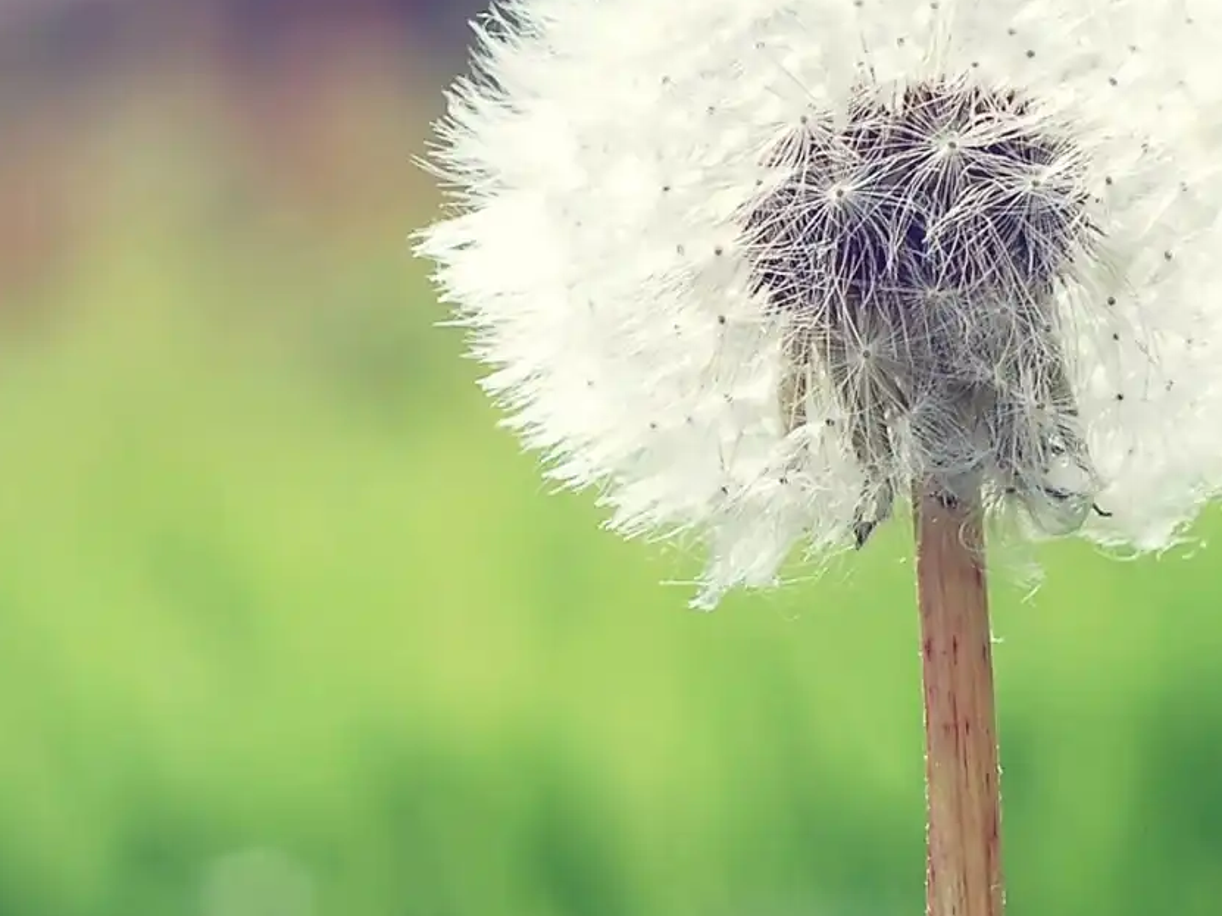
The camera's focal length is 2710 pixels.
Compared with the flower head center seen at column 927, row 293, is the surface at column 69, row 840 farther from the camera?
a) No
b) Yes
b
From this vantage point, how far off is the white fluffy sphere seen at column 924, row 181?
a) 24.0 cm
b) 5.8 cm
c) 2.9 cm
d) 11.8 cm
d
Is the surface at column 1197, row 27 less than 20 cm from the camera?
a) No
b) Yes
b
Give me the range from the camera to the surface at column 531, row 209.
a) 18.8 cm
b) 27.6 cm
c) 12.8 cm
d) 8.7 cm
c
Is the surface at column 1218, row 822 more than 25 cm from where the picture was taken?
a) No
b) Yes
a
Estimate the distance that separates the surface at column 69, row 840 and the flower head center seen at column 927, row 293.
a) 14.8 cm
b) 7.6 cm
b
